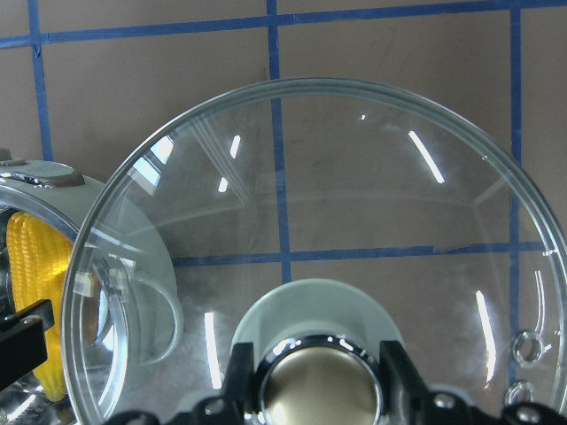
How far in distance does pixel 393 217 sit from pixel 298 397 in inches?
12.24

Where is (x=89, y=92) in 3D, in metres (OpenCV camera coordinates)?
(-0.203, -0.120, 0.418)

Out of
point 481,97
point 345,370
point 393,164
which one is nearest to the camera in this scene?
point 345,370

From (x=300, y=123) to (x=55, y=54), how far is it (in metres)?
0.263

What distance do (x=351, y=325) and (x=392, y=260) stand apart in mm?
290

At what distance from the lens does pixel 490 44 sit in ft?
1.300

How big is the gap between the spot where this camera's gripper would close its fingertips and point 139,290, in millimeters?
121

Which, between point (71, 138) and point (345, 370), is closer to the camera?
point (345, 370)

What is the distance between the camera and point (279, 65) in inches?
16.05

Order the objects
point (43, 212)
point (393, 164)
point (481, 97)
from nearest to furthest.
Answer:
1. point (43, 212)
2. point (393, 164)
3. point (481, 97)

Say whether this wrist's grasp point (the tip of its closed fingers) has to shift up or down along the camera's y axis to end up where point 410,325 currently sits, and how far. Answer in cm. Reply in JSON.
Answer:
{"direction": "down", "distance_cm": 6.0}

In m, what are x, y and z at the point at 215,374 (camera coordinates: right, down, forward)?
(-0.054, 0.122, 0.304)

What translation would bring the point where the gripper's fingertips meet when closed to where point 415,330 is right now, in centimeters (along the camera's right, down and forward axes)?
(12.0, 6.6, 26.5)

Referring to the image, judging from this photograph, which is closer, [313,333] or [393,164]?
[313,333]

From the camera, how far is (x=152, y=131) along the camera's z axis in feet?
1.378

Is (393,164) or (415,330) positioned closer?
(393,164)

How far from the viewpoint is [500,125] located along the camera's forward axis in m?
0.404

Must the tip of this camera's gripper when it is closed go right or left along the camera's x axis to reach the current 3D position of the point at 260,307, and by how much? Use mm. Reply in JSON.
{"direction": "left", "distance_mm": 22}

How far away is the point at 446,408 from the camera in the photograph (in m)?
0.107

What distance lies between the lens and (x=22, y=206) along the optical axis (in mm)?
303

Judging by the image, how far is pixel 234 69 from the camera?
0.410 metres

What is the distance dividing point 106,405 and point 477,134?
0.743 feet

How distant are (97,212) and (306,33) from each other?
0.963 ft

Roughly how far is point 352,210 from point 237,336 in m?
0.276

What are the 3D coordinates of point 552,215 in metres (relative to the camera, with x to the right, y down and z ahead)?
(0.119, 0.003, 0.184)

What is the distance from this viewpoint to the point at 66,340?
0.200 meters

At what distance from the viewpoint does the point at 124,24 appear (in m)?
0.409
